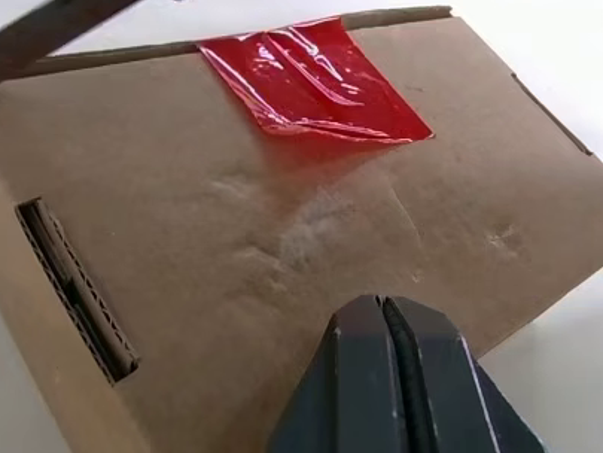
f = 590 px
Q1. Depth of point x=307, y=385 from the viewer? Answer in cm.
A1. ~7.3 centimeters

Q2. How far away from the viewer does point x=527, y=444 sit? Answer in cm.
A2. ~5.9 centimeters

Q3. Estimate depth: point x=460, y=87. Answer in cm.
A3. ~16.7 centimeters

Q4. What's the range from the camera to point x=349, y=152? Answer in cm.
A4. ~13.4 centimeters

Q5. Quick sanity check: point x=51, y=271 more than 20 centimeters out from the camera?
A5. nope

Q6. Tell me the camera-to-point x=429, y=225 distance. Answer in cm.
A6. ~12.8 centimeters

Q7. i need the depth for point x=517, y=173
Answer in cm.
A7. ~15.0 centimeters

